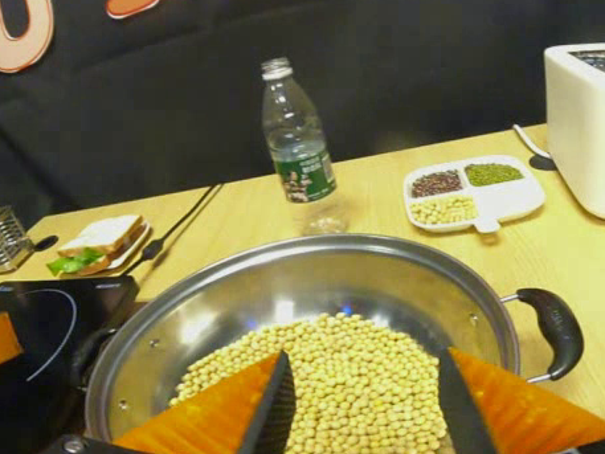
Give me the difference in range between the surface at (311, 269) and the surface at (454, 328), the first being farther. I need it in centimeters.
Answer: 8.8 centimetres farther.
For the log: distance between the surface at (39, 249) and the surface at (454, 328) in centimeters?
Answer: Roughly 74.7 centimetres.
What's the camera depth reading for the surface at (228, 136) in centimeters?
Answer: 78.6 centimetres, roughly.
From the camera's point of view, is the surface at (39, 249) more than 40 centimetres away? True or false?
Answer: true
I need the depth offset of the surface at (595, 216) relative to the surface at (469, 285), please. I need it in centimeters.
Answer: 12.1 centimetres behind.
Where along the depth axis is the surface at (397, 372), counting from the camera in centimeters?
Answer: 29.5 centimetres, roughly.
